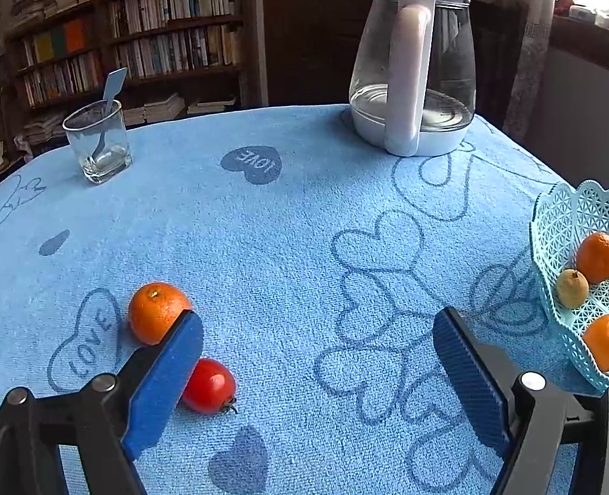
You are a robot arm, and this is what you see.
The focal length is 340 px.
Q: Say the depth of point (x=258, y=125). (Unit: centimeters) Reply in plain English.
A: Looking through the camera, point (x=258, y=125) is about 40.3 cm away.
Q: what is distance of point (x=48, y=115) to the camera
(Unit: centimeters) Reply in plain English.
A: The estimated depth of point (x=48, y=115) from the camera is 162.0 cm.
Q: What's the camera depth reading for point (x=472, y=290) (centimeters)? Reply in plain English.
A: Judging by eye, point (x=472, y=290) is 21.1 cm from the camera.
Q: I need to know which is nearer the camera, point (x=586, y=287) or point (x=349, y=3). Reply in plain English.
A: Point (x=586, y=287) and point (x=349, y=3) differ in depth, and the closer of them is point (x=586, y=287).
